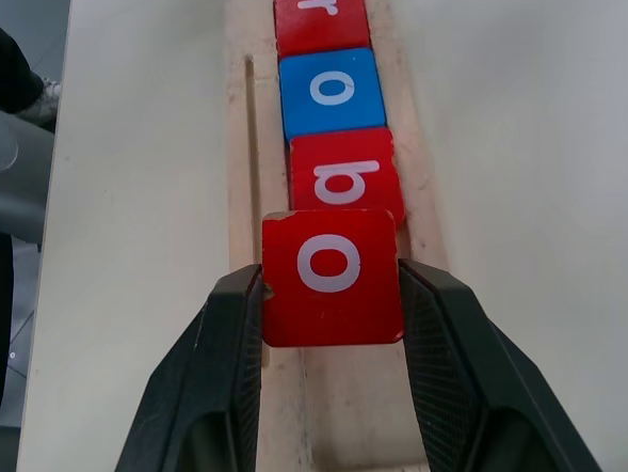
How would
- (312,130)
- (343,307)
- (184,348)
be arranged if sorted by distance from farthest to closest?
1. (312,130)
2. (343,307)
3. (184,348)

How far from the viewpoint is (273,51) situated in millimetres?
155

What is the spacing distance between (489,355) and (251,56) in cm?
13.6

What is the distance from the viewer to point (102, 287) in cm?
13.6

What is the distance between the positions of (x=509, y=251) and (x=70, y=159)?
156mm

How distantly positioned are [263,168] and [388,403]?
0.079m

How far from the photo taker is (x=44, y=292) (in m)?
0.138

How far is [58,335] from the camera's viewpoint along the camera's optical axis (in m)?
0.132

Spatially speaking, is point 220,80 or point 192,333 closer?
point 192,333

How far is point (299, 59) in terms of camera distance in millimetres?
137

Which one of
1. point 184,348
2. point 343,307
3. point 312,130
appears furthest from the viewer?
point 312,130

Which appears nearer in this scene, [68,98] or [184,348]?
[184,348]

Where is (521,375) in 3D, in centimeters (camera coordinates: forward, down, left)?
(6.1, 2.0, -3.0)

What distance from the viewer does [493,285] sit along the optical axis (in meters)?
0.118

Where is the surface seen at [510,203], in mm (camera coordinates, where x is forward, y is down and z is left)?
(127, -10, -59)

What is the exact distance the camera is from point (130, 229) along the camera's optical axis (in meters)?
0.142

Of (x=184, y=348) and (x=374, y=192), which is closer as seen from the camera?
(x=184, y=348)

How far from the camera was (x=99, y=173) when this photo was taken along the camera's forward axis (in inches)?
6.01

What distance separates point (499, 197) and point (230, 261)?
8.3 cm

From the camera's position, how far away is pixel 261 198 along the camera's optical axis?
0.132 metres

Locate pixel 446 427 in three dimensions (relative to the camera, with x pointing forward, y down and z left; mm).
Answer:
(67, 31, -21)

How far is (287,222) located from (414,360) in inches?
1.59
